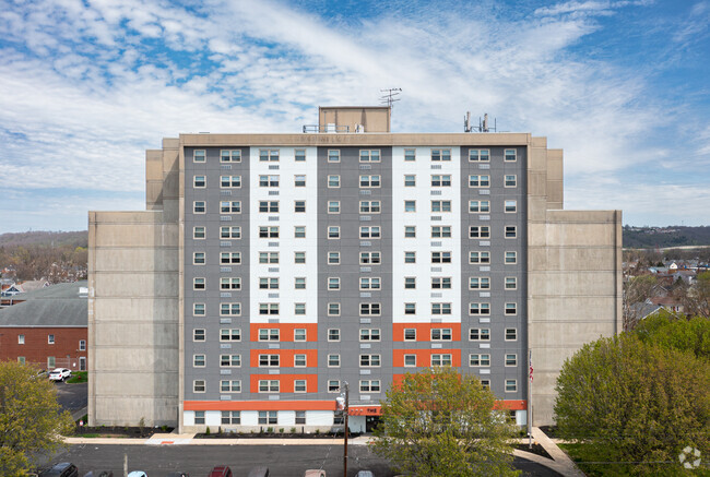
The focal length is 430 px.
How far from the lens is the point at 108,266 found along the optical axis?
140ft

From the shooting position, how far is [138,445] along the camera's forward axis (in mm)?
38438

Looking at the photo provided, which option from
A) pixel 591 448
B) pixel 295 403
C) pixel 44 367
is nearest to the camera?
pixel 591 448

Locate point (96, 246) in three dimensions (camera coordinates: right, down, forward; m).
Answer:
(-25.54, 0.76, 42.69)

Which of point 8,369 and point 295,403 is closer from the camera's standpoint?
point 8,369

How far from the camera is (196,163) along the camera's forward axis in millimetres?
41875

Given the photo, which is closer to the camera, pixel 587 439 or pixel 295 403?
pixel 587 439

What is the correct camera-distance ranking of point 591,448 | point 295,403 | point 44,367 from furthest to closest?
point 44,367
point 295,403
point 591,448

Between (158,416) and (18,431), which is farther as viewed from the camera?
(158,416)

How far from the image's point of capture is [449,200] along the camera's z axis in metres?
41.8

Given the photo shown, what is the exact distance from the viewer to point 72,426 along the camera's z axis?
3347 cm

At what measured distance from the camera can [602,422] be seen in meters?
29.3

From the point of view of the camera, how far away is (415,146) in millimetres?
41906

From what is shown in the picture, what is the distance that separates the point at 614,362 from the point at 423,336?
1569cm

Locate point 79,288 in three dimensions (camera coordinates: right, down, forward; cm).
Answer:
(-4515, 822, 7069)

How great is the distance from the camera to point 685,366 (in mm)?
28984

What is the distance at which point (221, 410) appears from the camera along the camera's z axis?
4138 cm

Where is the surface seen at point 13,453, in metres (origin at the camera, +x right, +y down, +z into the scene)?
(-22.79, 14.37, 28.83)

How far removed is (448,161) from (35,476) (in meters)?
41.8

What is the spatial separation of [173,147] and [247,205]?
9.79m

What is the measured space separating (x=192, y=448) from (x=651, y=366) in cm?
3680

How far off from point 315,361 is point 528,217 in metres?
24.6

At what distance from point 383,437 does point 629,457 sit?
1592 cm
